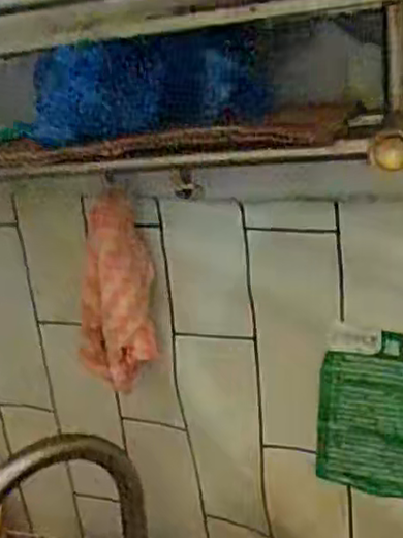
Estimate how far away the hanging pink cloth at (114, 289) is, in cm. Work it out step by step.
Endpoints: (119, 189), (118, 392)
Real span: about 16.8 cm
Span in the image = sqrt((119 - 118)^2 + (392 - 189)^2) = 203 px
Focal length: about 720 px
Depth = focal length * real span / span in the image = 720 * 16.8 / 203 = 59.6 cm
